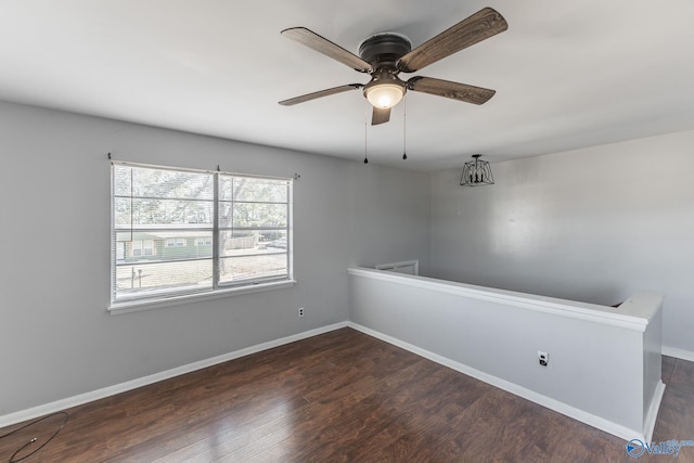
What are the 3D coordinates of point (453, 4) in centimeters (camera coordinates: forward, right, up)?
(129, 46, 97)

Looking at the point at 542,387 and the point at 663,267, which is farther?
the point at 663,267

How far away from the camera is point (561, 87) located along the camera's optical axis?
2064 millimetres

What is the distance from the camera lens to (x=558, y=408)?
239 centimetres

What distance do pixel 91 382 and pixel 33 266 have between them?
1080 mm

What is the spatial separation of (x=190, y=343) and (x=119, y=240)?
3.97 ft

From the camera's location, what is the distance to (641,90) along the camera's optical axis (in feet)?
6.98

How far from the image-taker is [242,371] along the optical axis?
10.1ft

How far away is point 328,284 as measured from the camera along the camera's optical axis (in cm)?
415

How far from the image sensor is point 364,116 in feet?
8.55

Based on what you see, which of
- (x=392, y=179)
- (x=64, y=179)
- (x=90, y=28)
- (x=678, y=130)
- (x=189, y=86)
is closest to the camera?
(x=90, y=28)

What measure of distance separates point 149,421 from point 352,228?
303 centimetres

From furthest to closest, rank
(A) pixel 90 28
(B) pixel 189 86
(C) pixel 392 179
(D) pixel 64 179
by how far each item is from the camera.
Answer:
(C) pixel 392 179
(D) pixel 64 179
(B) pixel 189 86
(A) pixel 90 28

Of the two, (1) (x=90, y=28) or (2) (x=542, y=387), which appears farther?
(2) (x=542, y=387)

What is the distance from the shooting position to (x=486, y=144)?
3592 mm

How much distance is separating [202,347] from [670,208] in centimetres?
524

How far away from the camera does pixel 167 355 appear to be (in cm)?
295

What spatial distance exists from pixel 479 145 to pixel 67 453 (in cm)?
456

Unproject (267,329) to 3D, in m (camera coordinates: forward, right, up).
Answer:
(3.61, -0.96, -1.17)

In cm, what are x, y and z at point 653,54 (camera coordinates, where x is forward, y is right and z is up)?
(168, 171, 98)

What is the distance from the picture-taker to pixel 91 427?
2.23m

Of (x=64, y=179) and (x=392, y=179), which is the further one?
(x=392, y=179)

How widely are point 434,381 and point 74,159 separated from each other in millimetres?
3711
